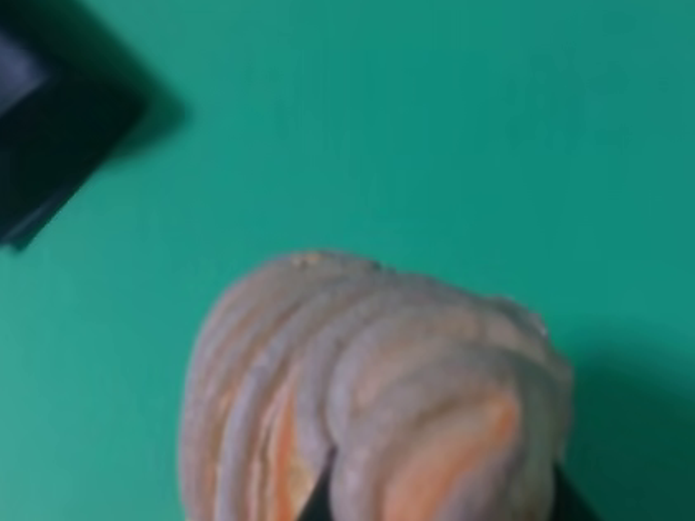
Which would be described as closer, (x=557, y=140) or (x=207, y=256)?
(x=557, y=140)

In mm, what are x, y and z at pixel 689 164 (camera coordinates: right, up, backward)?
(97, 28, -282)

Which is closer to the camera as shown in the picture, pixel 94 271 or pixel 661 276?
pixel 661 276

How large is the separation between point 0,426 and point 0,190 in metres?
0.080

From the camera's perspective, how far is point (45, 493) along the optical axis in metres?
0.343

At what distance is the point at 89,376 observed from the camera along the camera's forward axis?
0.344 meters

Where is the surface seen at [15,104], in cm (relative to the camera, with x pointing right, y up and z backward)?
(-10.6, 5.0, -32.9)

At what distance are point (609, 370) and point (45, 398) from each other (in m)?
0.189

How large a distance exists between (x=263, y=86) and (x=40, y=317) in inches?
4.37

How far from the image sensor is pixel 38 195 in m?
0.355

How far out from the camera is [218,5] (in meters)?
0.352

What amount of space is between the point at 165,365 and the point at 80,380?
33mm

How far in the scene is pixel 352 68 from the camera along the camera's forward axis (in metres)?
0.327

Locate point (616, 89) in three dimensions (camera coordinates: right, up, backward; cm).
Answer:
(8.0, 5.1, -29.4)

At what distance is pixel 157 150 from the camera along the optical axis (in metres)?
0.350

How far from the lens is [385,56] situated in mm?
324

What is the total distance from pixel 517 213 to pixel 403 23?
75 mm

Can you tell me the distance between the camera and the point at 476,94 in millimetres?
310

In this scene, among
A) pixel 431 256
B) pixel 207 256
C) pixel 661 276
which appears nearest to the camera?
pixel 661 276

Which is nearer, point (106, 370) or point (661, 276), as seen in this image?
point (661, 276)

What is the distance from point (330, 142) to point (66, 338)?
0.372 feet

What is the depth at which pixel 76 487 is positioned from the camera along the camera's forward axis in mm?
339

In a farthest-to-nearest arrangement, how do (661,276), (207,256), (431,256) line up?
(207,256) → (431,256) → (661,276)
